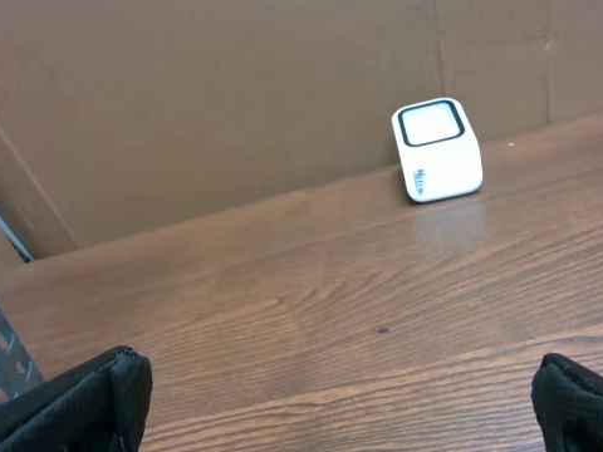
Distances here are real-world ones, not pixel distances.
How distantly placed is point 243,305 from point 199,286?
81 mm

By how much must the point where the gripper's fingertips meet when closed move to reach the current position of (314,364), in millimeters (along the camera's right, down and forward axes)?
(3, 75, 227)

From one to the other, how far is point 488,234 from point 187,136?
1.461ft

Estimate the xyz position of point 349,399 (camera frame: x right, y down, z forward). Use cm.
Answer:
(3.4, 12.2, 28.4)

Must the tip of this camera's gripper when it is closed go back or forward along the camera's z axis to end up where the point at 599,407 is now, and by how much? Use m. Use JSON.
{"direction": "back", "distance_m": 0.027}

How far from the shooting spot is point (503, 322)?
0.974 ft

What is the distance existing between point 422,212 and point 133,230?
19.41 inches

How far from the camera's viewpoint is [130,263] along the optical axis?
0.590 meters

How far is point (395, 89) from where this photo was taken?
0.563 m

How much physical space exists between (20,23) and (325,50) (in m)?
0.399

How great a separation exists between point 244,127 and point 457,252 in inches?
14.46

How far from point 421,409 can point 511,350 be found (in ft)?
0.256

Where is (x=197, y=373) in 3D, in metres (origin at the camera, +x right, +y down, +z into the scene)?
(-0.087, 0.126, 0.356)

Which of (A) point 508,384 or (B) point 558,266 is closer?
(A) point 508,384

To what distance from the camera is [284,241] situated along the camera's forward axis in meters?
0.509

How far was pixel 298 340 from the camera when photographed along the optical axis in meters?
0.350

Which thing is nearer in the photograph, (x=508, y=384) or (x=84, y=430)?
(x=84, y=430)

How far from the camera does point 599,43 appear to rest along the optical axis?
513 millimetres

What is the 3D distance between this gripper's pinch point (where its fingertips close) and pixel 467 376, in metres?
0.215

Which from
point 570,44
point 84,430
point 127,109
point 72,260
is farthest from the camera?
point 72,260

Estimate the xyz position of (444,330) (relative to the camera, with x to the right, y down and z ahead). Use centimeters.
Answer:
(11.1, 8.2, 30.8)

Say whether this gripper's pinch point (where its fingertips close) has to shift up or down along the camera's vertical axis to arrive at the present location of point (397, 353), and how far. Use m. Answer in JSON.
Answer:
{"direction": "down", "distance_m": 0.063}

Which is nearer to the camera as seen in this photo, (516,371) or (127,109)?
(516,371)

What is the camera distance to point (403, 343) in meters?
0.311

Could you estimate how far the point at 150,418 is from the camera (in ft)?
1.076

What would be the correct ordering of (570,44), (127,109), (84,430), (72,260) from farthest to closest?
1. (72,260)
2. (127,109)
3. (570,44)
4. (84,430)

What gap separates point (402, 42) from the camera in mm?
531
